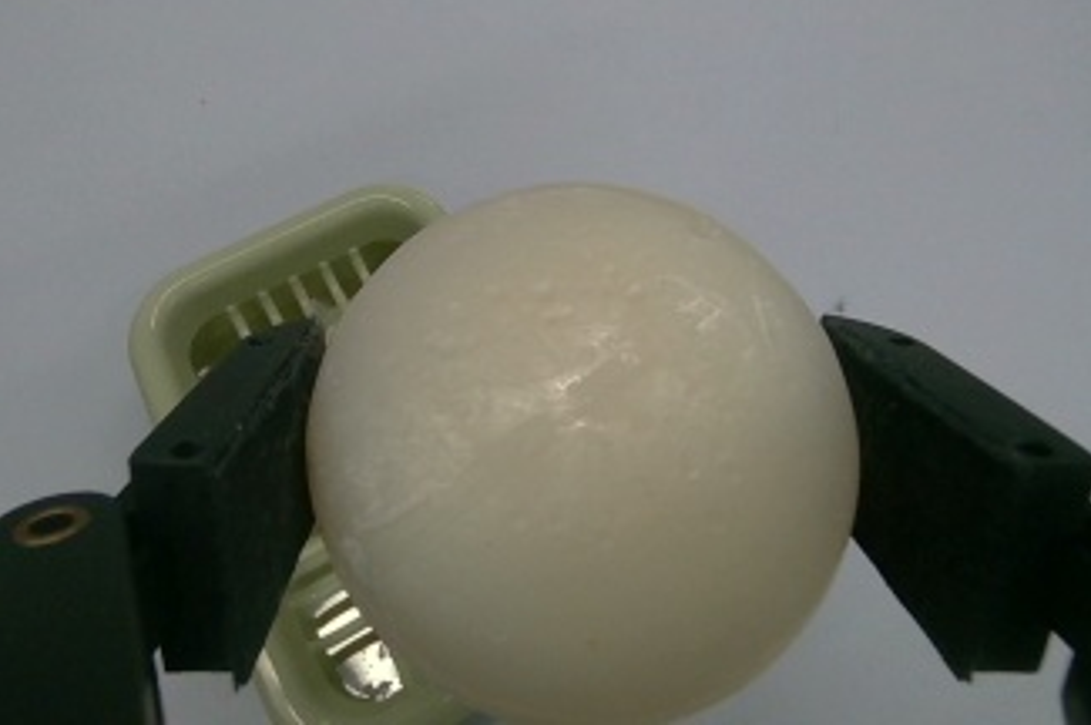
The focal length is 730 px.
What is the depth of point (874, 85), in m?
0.251
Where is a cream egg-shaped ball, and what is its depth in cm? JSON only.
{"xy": [585, 451], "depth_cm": 7.2}
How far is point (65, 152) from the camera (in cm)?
23.7
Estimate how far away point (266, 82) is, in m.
0.251
